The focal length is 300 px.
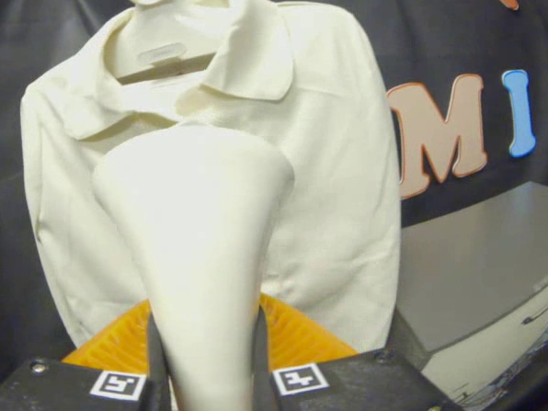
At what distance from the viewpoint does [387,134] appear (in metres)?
0.26

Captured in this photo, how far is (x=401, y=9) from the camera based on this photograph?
21.27 inches

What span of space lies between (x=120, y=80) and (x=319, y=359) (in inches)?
11.38

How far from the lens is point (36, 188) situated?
220 millimetres

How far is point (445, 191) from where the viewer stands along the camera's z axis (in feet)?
2.31

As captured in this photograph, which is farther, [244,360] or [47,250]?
[47,250]

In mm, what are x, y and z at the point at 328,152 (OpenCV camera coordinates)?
(49, -52, 253)

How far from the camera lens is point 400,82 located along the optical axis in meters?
0.60

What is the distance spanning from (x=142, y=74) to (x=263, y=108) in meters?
0.12

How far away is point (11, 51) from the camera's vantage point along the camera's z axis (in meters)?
0.36

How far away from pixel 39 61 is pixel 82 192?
537mm

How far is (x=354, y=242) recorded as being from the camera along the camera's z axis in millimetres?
274

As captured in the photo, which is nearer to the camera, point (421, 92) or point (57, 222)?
point (57, 222)

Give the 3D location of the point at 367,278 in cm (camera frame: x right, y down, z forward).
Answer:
(9.7, 8.6, 28.5)

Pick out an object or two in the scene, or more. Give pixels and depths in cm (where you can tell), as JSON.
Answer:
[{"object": "hanging shirt", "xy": [325, 177], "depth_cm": 25.7}, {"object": "garment steamer", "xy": [196, 230]}]

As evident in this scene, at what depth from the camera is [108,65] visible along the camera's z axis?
22.2 cm

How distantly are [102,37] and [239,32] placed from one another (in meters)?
0.14

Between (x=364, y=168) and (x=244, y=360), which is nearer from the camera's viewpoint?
(x=244, y=360)
